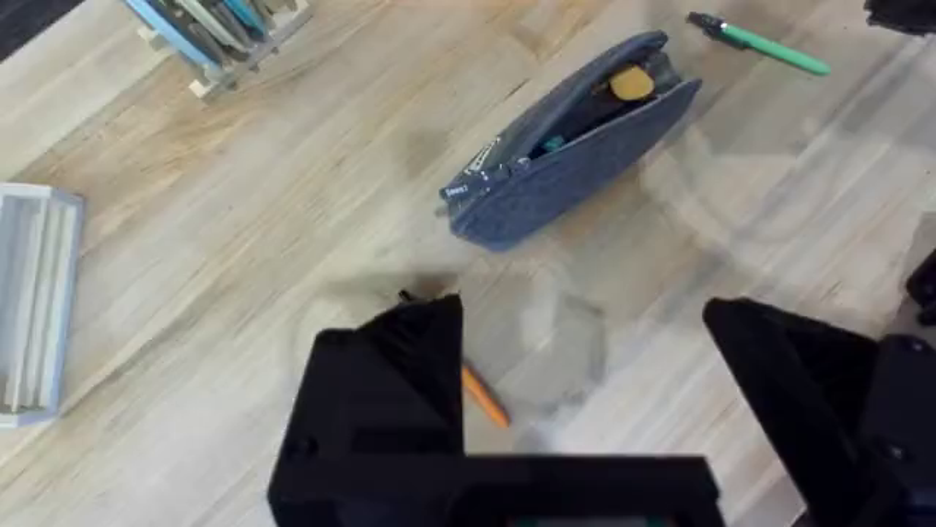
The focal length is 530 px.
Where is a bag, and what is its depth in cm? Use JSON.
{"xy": [528, 189], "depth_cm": 40.0}
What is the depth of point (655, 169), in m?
0.494
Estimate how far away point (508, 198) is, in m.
0.404
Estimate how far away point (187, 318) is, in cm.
44.8
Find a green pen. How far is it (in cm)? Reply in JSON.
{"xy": [720, 30], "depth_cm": 50.6}
